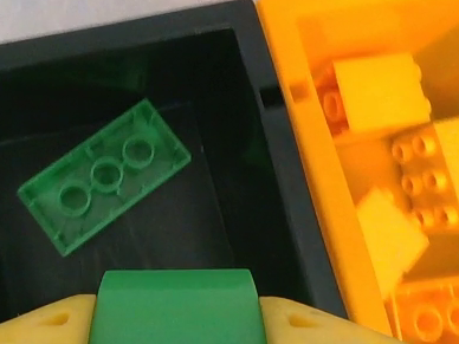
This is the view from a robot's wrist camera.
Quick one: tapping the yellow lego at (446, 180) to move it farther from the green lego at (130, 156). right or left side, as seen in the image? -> Left.
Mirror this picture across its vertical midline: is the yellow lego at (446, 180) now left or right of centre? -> Left.
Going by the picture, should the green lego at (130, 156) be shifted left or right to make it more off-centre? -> Left.
